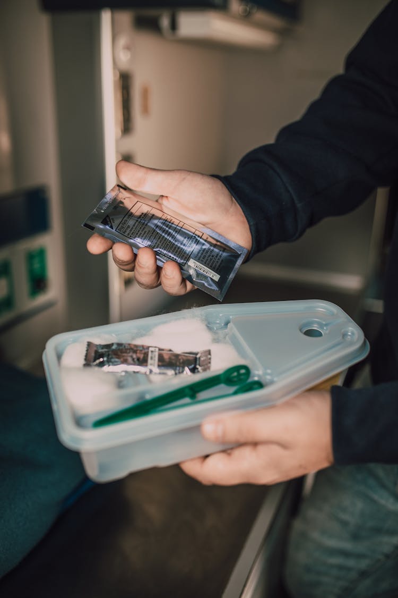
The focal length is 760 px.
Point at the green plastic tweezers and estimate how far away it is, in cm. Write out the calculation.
Pixel: (184, 393)
Edge pixels: (92, 424), (258, 379)
Size in the image = sqrt((258 - 92)^2 + (424 - 379)^2) = 172 px
Real size ≈ 12.3 cm
Depth = focal length * real size / size in the image = 760 * 12.3 / 172 = 54.3 cm
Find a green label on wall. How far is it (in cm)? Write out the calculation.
Pixel: (36, 271)
Edge pixels: (36, 296), (37, 247)
Size in the image = sqrt((37 - 36)^2 + (296 - 247)^2) = 49 px
Real size ≈ 7.9 cm
Depth = focal length * real size / size in the image = 760 * 7.9 / 49 = 122.5 cm
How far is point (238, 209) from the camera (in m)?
0.718
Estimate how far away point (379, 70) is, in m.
0.823
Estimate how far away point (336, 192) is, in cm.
78.7
